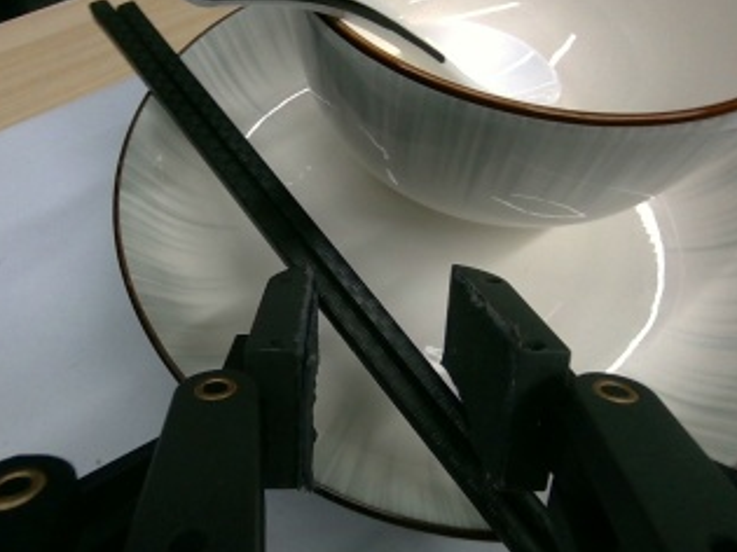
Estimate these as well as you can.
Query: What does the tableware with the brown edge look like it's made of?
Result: Glazed ceramic
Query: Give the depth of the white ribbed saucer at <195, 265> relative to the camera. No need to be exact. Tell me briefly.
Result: That's 13cm.
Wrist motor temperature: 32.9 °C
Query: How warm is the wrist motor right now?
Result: 32.9 °C
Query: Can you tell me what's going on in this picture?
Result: A black two-jawed gripper is reaching over a pair of dark chopsticks lying across a pale, brown-rimmed dish, with a matching bowl holding a spoon behind them.
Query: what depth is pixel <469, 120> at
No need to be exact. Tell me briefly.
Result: Around 9cm.
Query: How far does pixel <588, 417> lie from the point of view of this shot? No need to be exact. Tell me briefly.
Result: The depth is 6cm.
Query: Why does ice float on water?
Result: Ice floats because it is less dense than liquid water.
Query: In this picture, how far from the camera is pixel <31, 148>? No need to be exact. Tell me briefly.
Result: Depth: 17cm.
